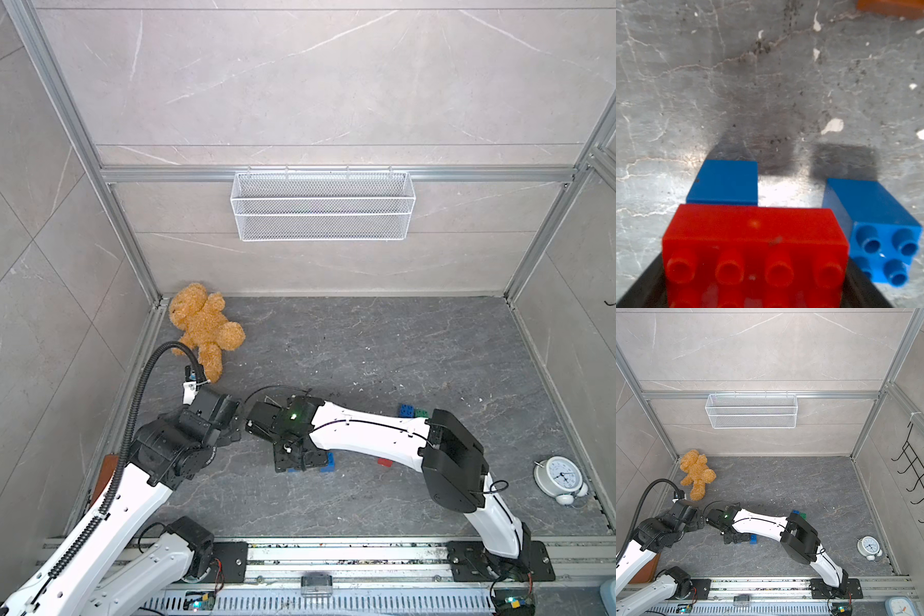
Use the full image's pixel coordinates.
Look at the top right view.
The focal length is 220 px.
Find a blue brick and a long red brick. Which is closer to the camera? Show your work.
Blue brick: pixel (724, 182), depth ≈ 10.9 cm
Long red brick: pixel (755, 240), depth ≈ 7.5 cm
Compare the depths: 7.5 < 10.9
Closer: long red brick
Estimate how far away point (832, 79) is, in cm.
11.7
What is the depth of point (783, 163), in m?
0.130
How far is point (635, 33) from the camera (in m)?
0.112
